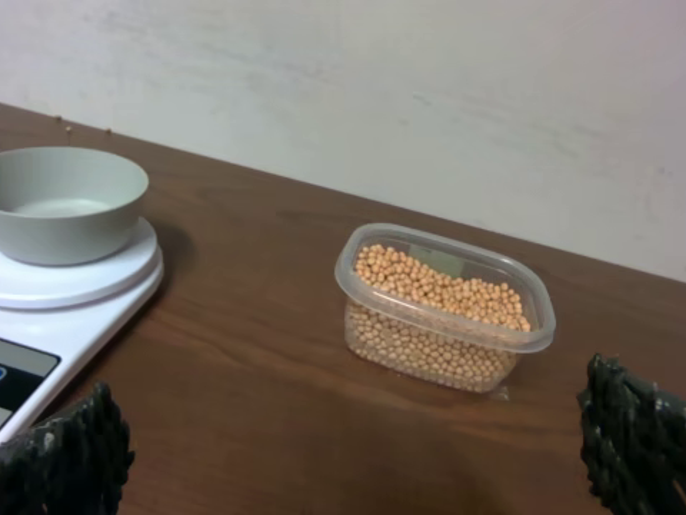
Q1. Give an estimate of the distance between the spot at 83,120 and the spot at 616,279. Use centimetres.
A1. about 73.4cm

Q2. Farther one, the spot at 92,329 or the spot at 490,235?
A2. the spot at 490,235

Q3. Judging from the image, how far is the spot at 490,235 from the spot at 92,329? Use centimetres.
A3. about 46.7cm

Q4. How far off is the spot at 83,120 from whoever took this picture? Use centimetres.
A4. about 64.3cm

Q5. How far into the scene is the spot at 369,40, counting from the camera? Use centimetres.
A5. about 52.8cm

Q6. What is the distance between the camera and the spot at 616,279? Use centimetres.
A6. about 56.2cm

Q7. Tell me which of the spot at 436,178 and the spot at 165,445 is more distant from the lens.
A7. the spot at 436,178

